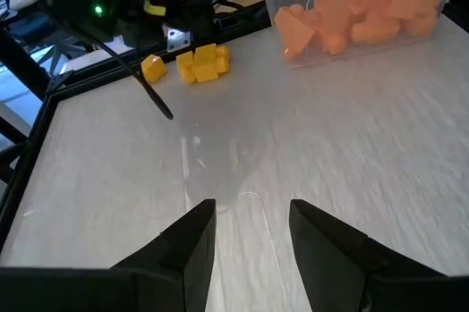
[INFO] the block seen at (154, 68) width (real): 45 mm
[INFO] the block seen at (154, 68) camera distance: 546 mm
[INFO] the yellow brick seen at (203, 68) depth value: 486 mm
